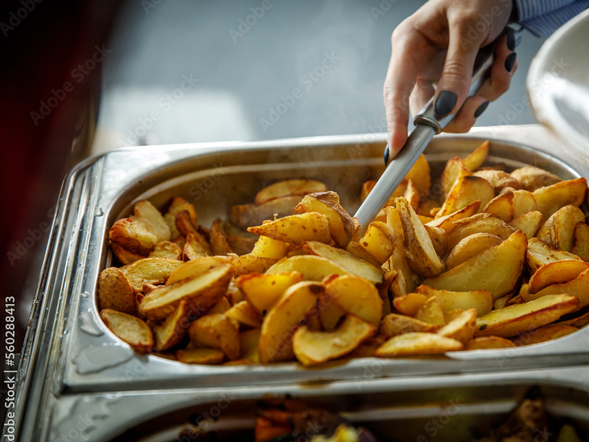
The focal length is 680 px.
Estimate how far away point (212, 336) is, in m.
0.408
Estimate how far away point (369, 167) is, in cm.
60.2
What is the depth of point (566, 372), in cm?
39.8
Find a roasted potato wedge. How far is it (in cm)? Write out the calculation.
Pixel: (525, 316)
Opposite edges: (476, 329), (577, 300)
Span in the image = √((577 - 476)² + (329 - 300)²) = 105 px
True span ≈ 6.5 cm
Distance = focal length × true span / span in the image = 680 × 6.5 / 105 = 42.1 cm
